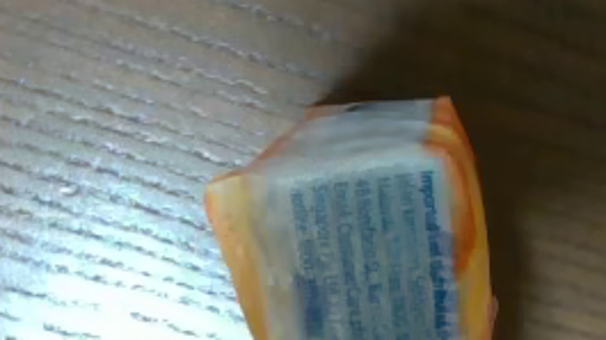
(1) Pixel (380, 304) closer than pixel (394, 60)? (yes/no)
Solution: Yes.
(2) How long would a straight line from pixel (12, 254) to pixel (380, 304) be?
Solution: 8.3 centimeters.
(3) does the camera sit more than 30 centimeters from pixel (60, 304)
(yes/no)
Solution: No.
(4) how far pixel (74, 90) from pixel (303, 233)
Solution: 6.7 centimeters.
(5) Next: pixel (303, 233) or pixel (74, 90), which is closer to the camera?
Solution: Pixel (303, 233).
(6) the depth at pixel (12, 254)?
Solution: 13.3 centimeters.
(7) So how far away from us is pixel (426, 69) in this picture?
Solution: 12.2 centimeters.
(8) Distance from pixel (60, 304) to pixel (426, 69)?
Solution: 7.6 centimeters.
